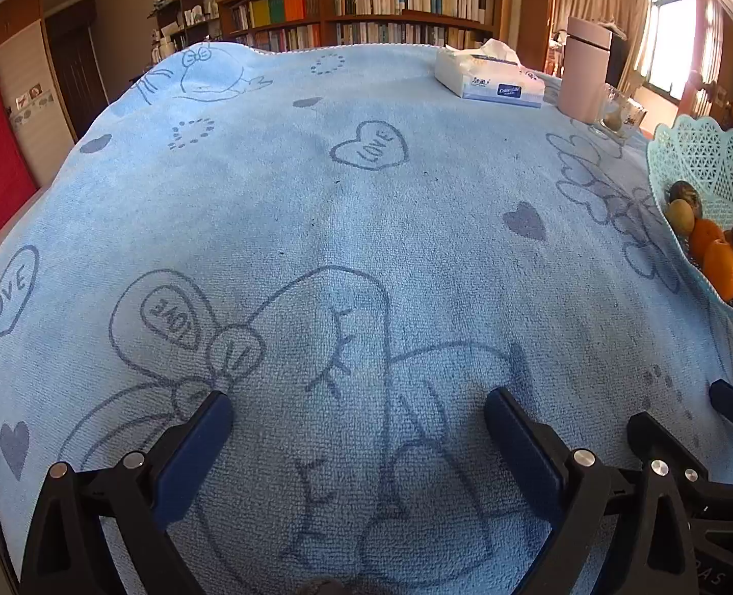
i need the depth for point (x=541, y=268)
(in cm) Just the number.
15.0
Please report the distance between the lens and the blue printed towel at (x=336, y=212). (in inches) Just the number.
6.8
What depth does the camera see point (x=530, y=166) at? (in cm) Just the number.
21.3
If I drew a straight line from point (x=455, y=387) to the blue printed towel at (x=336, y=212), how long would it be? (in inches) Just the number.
4.5
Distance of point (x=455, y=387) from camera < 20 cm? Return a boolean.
true
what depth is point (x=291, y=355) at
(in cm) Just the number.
12.0
